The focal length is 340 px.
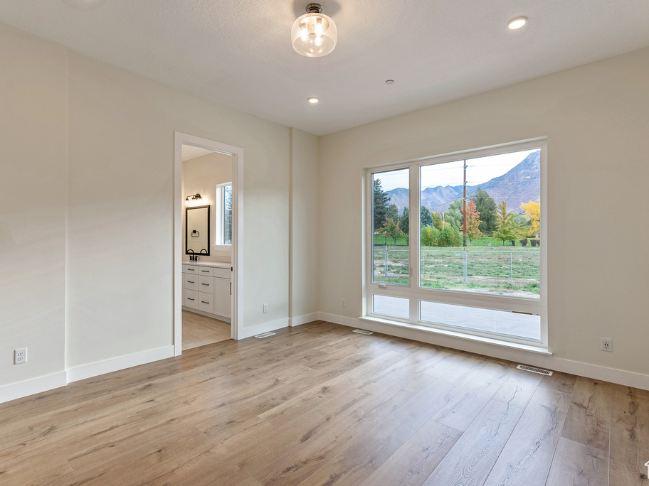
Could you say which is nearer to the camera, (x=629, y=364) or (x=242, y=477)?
(x=242, y=477)

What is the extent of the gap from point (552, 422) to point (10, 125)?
4453mm

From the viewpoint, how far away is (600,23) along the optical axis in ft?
8.38

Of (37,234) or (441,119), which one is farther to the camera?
(441,119)

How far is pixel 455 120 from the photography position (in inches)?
155

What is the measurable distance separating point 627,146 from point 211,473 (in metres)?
3.94

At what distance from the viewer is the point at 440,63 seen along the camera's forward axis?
3.10 m

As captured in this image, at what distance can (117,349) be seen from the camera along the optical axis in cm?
312

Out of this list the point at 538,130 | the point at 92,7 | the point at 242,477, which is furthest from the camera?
the point at 538,130

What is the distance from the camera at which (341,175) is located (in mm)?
5049

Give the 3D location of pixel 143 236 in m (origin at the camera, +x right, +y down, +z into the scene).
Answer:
(-1.79, -0.07, 3.30)

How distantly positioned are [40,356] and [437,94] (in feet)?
14.6

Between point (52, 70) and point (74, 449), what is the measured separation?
111 inches

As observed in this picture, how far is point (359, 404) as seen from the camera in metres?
2.57

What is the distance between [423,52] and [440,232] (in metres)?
2.04

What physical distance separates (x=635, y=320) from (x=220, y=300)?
4.67m

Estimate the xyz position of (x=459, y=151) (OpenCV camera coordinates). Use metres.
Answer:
(1.52, -1.04, 3.95)

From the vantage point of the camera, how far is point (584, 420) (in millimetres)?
2383

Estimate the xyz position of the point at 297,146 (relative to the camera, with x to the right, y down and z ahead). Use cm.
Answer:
(-40, -142, 498)

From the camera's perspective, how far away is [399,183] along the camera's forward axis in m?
4.59

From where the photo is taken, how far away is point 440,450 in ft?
6.63

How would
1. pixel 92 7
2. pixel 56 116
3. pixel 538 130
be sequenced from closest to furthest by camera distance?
pixel 92 7
pixel 56 116
pixel 538 130

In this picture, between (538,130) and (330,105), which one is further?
(330,105)
